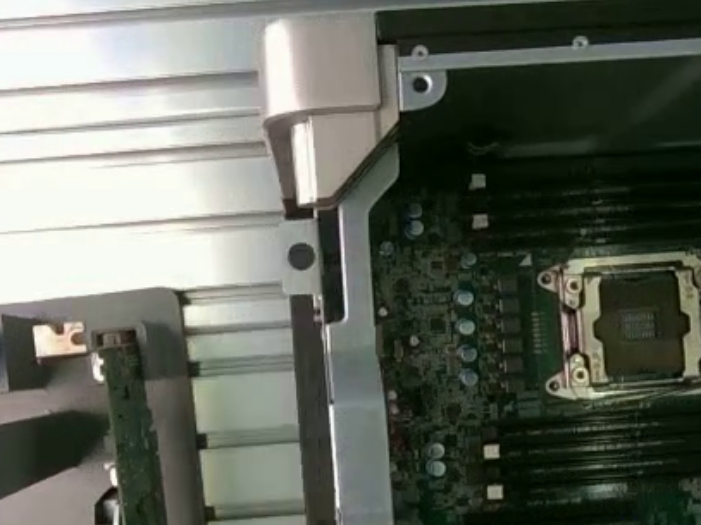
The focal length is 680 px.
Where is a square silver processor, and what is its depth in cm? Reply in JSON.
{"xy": [638, 314], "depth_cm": 35.4}
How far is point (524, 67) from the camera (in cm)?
21.1
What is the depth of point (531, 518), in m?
0.351
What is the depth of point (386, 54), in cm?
20.8
